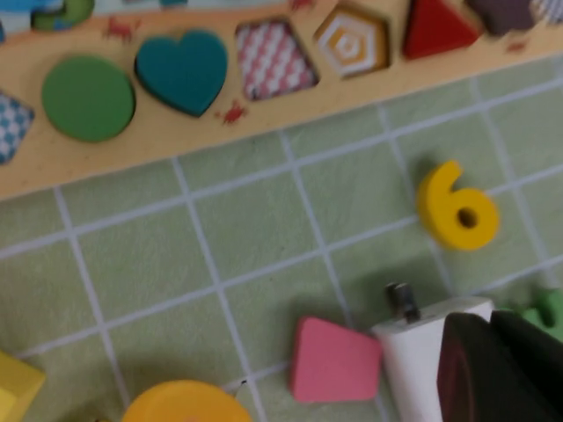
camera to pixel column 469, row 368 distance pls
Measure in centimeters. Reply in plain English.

Pixel column 469, row 368 has a depth from the camera of 9.3 cm.

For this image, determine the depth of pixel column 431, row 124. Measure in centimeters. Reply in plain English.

Pixel column 431, row 124 appears at a camera distance of 24.7 cm.

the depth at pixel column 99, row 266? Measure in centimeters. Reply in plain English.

The camera is separated from pixel column 99, row 266 by 21.7 cm.

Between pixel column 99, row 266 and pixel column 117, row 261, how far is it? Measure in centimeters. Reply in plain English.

The segment joining pixel column 117, row 261 and pixel column 99, row 266 has a length of 0.8 cm.

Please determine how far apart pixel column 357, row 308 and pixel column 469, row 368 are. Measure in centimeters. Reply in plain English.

The straight-line distance between pixel column 357, row 308 and pixel column 469, row 368 is 13.5 cm.

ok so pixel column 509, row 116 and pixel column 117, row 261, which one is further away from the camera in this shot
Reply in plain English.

Of the pair pixel column 509, row 116 and pixel column 117, row 261, the one farther out is pixel column 509, row 116.

